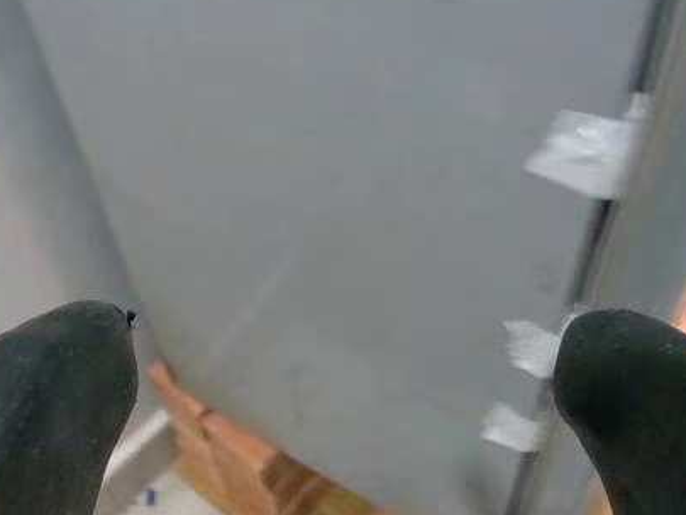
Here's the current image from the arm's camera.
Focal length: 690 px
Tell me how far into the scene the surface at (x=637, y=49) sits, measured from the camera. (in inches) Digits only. 9.3
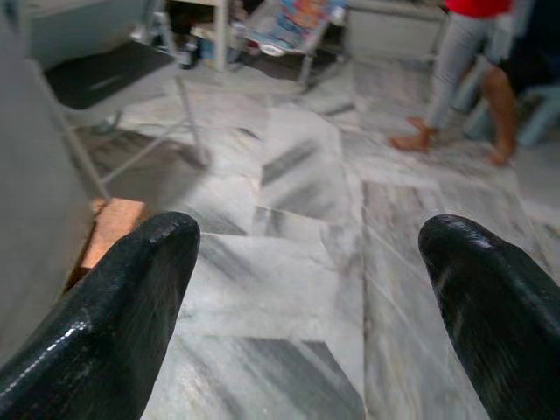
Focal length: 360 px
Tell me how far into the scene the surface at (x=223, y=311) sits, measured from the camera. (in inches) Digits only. 35.5
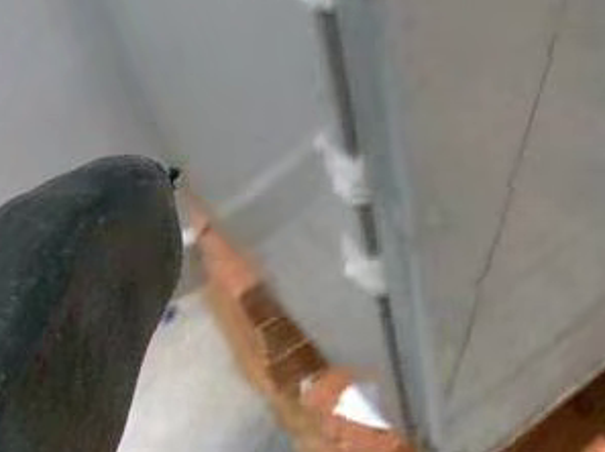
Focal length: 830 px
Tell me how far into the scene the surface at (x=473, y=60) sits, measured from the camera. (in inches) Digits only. 13.6
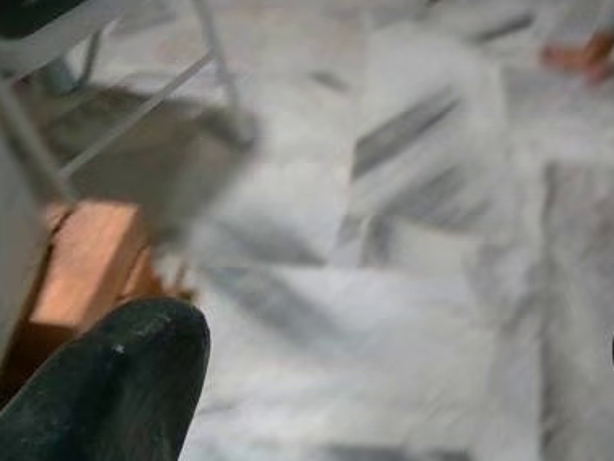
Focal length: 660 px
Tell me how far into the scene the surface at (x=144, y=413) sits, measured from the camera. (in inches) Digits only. 3.1
